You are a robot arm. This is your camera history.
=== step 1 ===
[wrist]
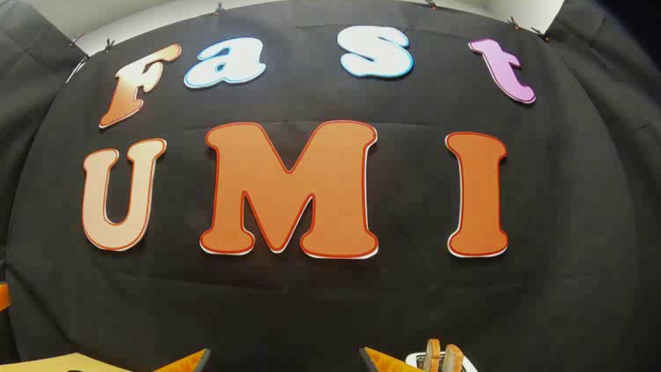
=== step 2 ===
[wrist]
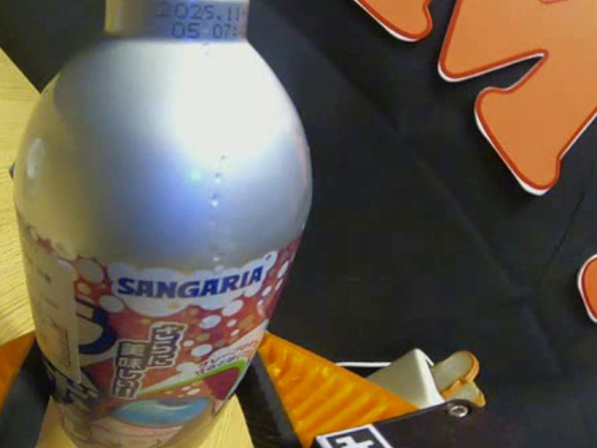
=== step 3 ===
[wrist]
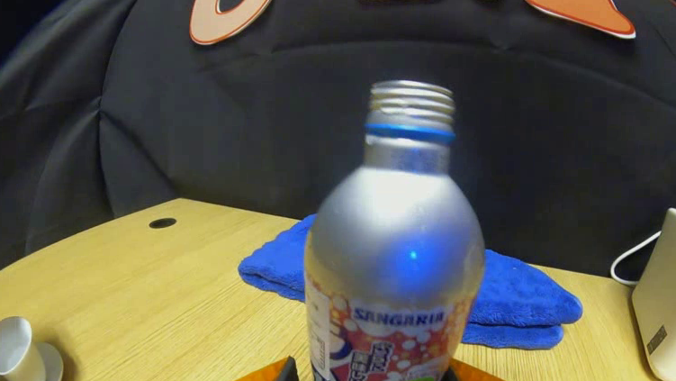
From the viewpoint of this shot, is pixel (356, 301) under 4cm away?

No.

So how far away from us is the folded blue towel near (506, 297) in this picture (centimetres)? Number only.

19.0

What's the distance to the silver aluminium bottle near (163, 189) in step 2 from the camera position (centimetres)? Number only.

6.2

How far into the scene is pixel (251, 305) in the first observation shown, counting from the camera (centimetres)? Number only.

45.9

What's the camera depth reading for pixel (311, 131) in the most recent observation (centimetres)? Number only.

39.7

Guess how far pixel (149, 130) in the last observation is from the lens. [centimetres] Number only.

51.4

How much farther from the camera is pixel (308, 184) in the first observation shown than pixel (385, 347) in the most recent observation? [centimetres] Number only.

44.8

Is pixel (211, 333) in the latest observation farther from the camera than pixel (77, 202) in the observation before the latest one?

Yes.

